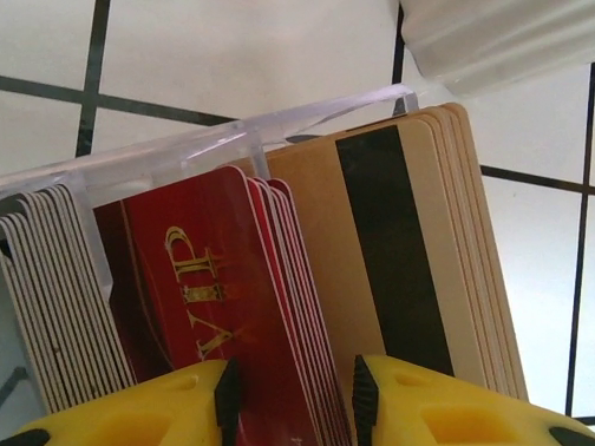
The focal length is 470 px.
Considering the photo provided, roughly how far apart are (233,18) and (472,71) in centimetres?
8.2

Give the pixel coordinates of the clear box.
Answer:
(50,176)

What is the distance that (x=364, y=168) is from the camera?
3.51 inches

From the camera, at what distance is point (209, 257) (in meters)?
0.087

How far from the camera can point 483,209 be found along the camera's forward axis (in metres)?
0.089

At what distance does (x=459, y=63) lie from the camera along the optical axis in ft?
0.516

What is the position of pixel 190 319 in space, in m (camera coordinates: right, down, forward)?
(-0.021, 0.019, 0.093)

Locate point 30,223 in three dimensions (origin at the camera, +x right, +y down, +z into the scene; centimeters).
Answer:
(-4.5, 0.0, 7.7)

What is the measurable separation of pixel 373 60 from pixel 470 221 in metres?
0.095

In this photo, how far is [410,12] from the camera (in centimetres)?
16.3

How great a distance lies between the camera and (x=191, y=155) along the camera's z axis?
141 millimetres

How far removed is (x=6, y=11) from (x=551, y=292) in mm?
218

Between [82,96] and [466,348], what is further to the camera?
[82,96]

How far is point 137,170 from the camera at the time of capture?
13.6 cm

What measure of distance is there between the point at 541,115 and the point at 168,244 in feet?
0.559

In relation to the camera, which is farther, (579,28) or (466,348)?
(579,28)

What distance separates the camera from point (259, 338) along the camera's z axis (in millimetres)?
87
